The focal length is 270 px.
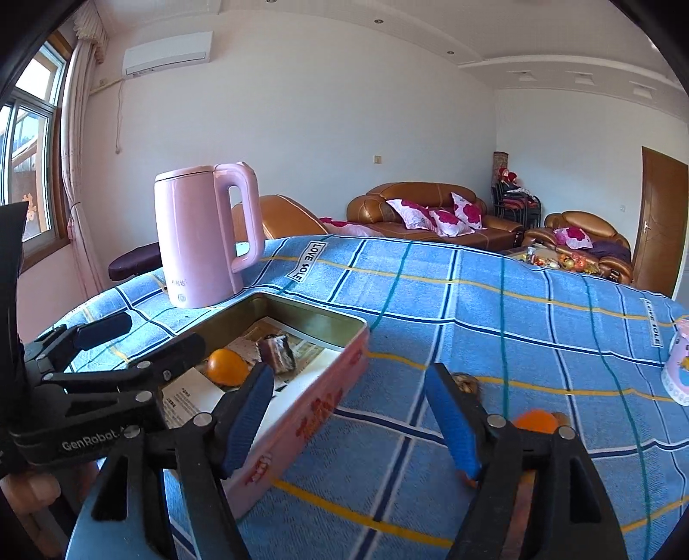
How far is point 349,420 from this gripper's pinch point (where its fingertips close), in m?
0.088

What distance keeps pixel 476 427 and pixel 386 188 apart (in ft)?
9.034

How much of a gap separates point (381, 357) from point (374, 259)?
0.199 metres

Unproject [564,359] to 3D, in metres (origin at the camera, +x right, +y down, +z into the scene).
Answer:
(0.252, 0.073, 0.224)

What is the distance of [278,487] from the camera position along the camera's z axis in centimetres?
13.9

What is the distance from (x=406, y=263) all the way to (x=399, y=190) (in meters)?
2.454

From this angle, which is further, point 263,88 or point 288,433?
point 263,88

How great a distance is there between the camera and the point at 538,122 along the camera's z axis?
261.6cm

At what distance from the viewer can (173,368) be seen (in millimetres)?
103

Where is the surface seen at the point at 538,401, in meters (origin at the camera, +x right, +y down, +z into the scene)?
(0.179, 0.098, 0.185)

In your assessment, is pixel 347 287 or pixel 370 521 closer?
pixel 370 521

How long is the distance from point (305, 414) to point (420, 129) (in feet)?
11.149

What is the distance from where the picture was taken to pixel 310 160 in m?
2.220

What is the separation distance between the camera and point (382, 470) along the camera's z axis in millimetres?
150

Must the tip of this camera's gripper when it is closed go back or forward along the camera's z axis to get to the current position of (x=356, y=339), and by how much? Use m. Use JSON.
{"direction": "forward", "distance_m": 0.087}

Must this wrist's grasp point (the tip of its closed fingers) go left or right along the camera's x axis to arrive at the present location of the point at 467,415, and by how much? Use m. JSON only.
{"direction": "right", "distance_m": 0.039}

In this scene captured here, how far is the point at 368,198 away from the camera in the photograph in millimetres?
2440

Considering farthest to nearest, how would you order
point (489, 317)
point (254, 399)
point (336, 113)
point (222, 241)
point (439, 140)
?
1. point (439, 140)
2. point (336, 113)
3. point (222, 241)
4. point (489, 317)
5. point (254, 399)

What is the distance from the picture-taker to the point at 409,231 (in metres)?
2.044

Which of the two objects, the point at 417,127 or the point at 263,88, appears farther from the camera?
the point at 417,127

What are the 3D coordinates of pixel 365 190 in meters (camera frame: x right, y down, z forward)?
(0.187, -1.115, 2.617)

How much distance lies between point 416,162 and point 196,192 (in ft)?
10.034

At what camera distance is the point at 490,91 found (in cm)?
297.3

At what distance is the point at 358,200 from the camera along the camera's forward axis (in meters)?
2.507

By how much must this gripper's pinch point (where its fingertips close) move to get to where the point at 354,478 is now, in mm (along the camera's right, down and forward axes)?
(4, 84, 16)

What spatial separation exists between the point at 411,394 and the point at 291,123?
2.490 meters

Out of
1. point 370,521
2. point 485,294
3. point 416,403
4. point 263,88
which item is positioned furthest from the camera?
point 263,88
